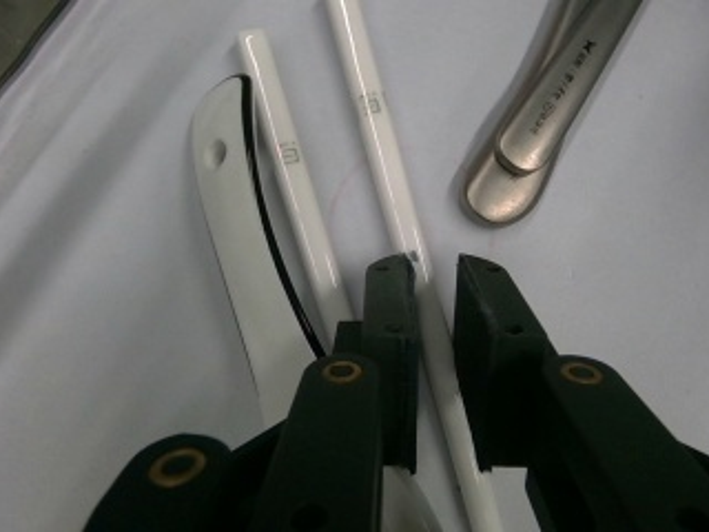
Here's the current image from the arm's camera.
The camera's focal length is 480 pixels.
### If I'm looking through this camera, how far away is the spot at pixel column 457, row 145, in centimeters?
Roughly 11.7 centimeters

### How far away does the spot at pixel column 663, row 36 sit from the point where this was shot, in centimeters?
Roughly 12.3 centimeters

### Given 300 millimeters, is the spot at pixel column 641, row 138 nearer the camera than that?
Yes

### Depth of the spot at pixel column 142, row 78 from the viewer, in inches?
Roughly 4.6 inches

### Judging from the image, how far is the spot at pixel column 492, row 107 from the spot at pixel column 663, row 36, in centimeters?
Roughly 5.3 centimeters

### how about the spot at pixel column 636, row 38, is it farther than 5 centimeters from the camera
Yes

